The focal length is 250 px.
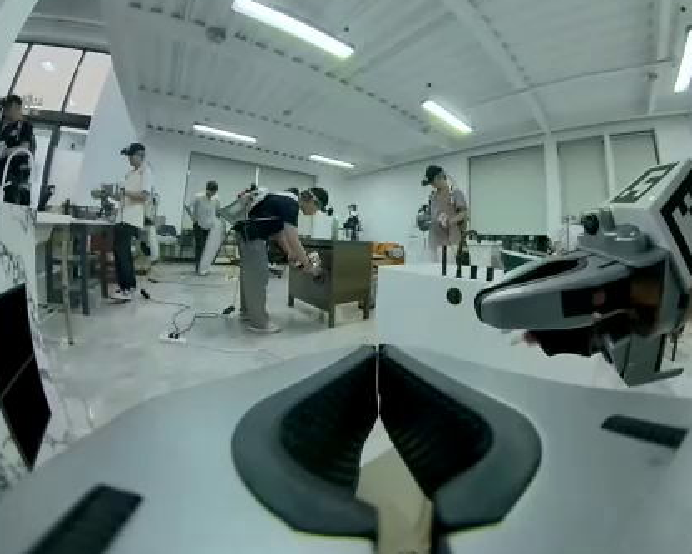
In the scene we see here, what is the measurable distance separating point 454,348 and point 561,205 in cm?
397.6

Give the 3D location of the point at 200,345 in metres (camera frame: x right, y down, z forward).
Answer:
(-1.016, 0.504, 1.705)

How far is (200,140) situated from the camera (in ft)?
14.456

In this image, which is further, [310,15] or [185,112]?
[185,112]

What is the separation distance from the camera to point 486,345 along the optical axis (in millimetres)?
1333

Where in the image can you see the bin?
(396, 523)

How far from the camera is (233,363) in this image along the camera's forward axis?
5.007 feet

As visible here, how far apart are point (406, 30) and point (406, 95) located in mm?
1322

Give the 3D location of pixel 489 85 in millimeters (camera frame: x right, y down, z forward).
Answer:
(1952, -2558, 2468)

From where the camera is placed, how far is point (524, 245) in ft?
13.279

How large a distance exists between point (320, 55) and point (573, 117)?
4.275m

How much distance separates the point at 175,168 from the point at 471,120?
5.975 m

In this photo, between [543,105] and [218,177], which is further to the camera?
[218,177]

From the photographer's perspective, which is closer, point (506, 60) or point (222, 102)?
point (506, 60)

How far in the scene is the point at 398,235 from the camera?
533.7 cm

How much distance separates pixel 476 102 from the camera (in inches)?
116.03

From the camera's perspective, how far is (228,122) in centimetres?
389.2

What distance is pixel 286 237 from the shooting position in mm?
1935
